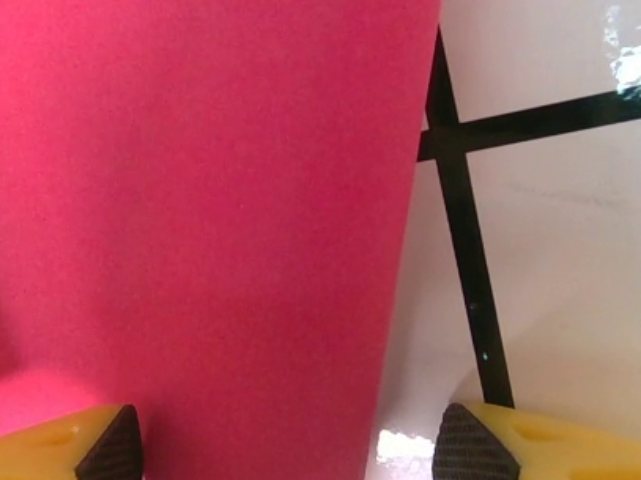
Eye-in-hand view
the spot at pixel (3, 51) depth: 92 mm.
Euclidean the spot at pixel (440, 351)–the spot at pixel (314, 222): 26 mm.
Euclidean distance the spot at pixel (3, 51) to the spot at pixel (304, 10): 50 mm.
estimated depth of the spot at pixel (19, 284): 104 mm.
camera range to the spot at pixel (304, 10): 77 mm.
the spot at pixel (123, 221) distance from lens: 94 mm.
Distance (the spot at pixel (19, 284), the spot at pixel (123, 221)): 26 mm.
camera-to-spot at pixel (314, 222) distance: 85 mm.
